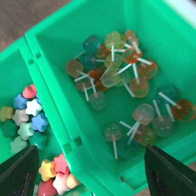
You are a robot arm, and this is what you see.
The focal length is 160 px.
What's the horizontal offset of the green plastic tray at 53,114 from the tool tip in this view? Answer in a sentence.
The left-right offset of the green plastic tray at 53,114 with respect to the end effector is 1.2 inches left.
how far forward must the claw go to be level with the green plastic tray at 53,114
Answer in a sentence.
The gripper's remaining advance to be level with the green plastic tray at 53,114 is 1.6 inches.
